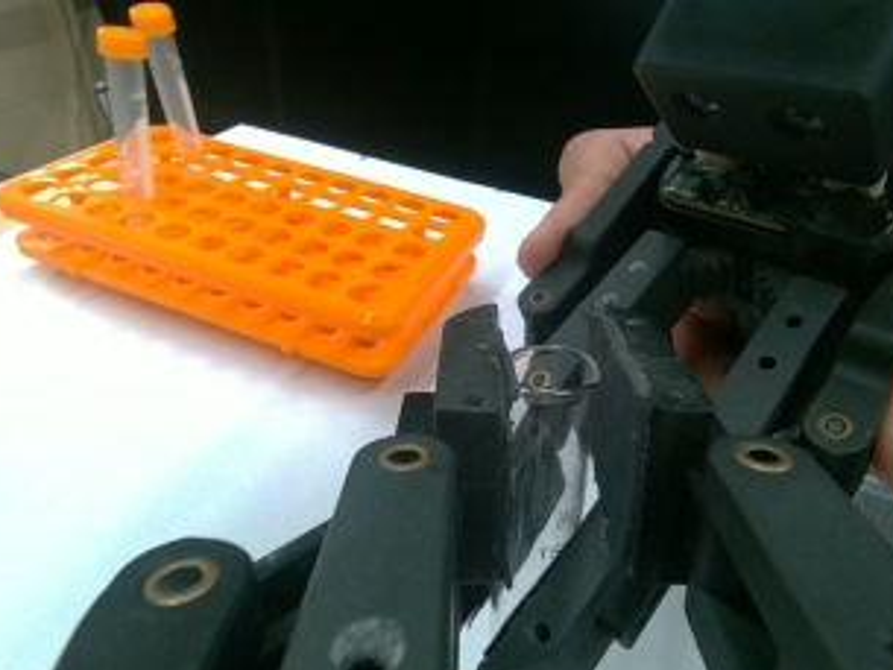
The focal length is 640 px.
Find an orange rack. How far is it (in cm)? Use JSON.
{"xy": [300, 256], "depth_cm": 31.3}
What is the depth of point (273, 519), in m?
0.25
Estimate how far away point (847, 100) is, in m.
0.09
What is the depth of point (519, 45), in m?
0.97
